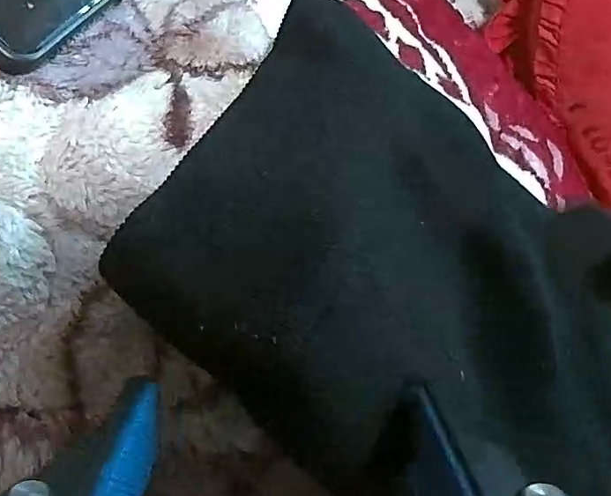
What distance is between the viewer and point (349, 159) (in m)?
0.148

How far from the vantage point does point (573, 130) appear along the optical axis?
0.418 meters

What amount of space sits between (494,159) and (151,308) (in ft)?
0.422

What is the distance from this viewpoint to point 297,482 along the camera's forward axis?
0.148 metres

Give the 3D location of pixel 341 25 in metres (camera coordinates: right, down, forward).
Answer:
(0.012, -0.070, 0.161)

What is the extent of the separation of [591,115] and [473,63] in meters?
0.158

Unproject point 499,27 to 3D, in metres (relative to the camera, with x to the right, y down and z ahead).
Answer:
(0.174, -0.197, 0.436)

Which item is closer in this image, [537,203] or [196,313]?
[196,313]

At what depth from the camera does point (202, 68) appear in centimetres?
17.4

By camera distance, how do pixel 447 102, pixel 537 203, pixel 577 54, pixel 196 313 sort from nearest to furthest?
1. pixel 196 313
2. pixel 447 102
3. pixel 537 203
4. pixel 577 54

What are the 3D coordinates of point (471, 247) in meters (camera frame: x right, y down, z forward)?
(0.053, 0.000, 0.167)

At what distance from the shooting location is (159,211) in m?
0.123

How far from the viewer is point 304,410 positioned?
0.378ft

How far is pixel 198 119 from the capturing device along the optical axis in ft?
0.542

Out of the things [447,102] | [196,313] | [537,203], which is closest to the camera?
[196,313]

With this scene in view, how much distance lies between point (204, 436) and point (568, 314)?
14.3 centimetres

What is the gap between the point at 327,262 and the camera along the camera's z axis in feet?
0.425

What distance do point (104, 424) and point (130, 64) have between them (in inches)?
4.54

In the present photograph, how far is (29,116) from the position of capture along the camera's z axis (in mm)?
139

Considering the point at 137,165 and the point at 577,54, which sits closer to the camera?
the point at 137,165

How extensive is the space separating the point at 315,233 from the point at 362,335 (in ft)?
0.089

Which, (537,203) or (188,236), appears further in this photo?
(537,203)
